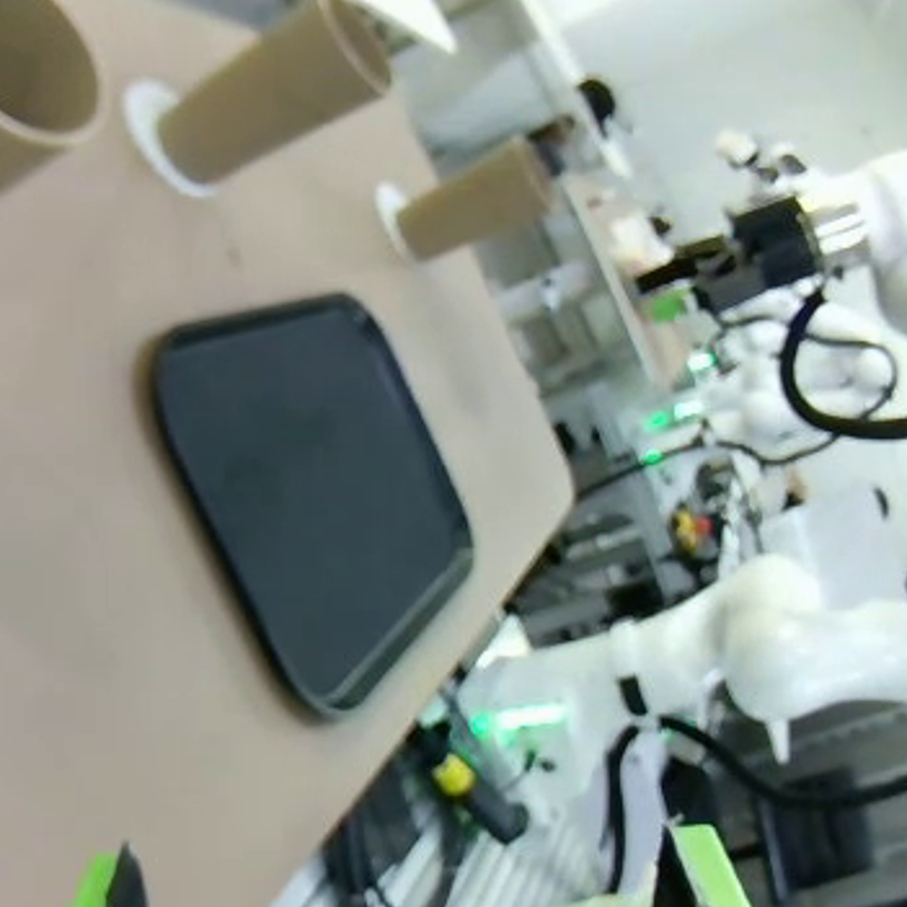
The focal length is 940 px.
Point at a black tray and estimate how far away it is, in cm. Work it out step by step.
Pixel: (303, 450)
Opposite edges: (240, 315), (399, 654)
Apparent span = sqrt((399 - 240)^2 + (654 - 315)^2) = 374 px
True span ≈ 26.3 cm
Distance from the camera = focal length * true span / apparent span = 940 * 26.3 / 374 = 66.1 cm
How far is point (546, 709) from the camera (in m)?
1.051
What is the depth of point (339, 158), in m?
0.888
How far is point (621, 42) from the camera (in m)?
3.418
